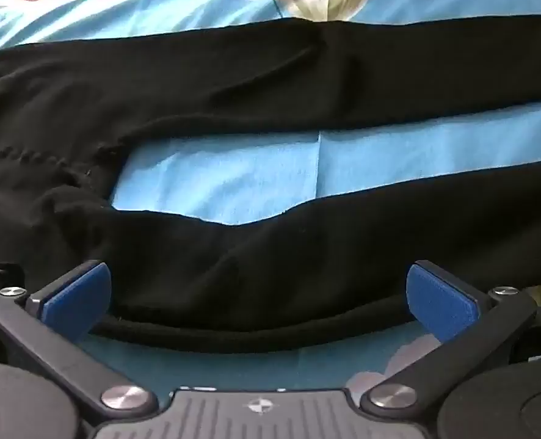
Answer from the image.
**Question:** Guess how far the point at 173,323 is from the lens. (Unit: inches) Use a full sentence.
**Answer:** The distance between the lens and the point at 173,323 is 11.1 inches.

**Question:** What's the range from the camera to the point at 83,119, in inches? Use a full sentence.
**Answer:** Seen from the camera, the point at 83,119 lies at a depth of 16.3 inches.

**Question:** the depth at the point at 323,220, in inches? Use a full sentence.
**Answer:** In this image, the depth of the point at 323,220 is roughly 11.7 inches.

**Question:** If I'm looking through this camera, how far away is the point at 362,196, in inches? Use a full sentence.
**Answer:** The range from the camera to the point at 362,196 is 11.9 inches.

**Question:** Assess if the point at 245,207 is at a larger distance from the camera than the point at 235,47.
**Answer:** no

